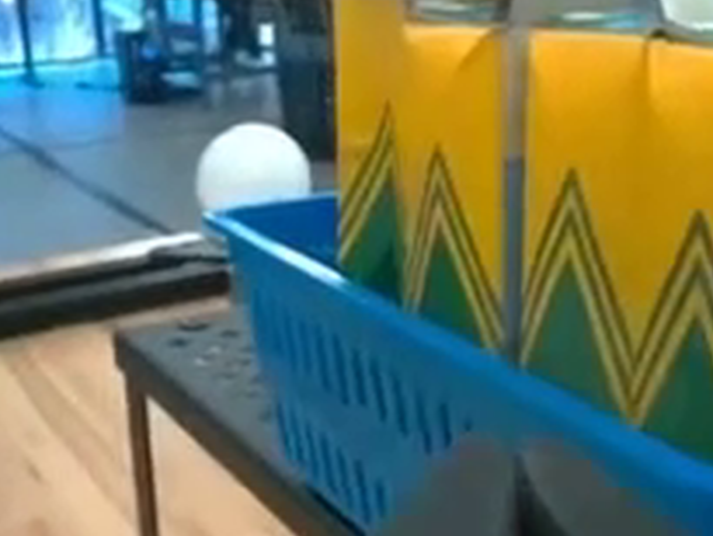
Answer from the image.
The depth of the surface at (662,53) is 14cm.
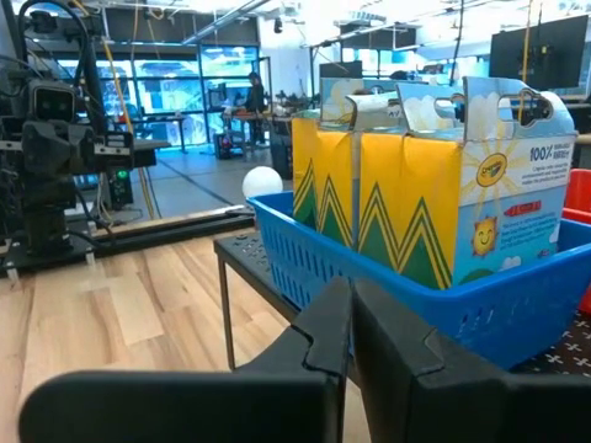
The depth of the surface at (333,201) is 18cm.
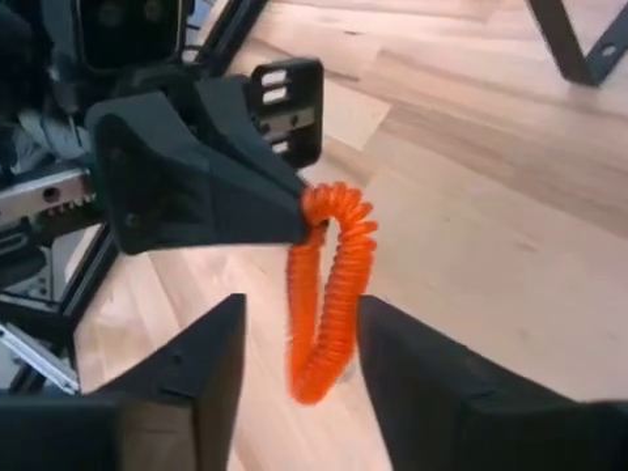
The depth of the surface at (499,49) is 28cm.
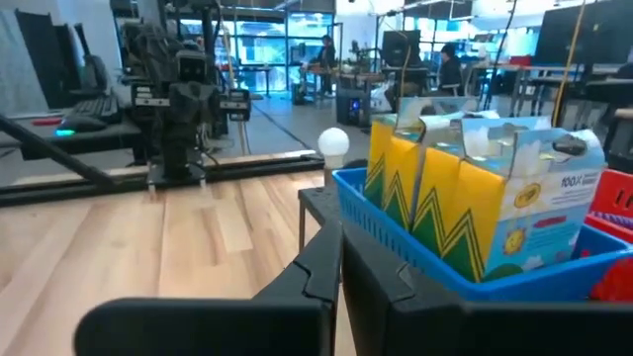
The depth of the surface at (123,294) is 40cm.
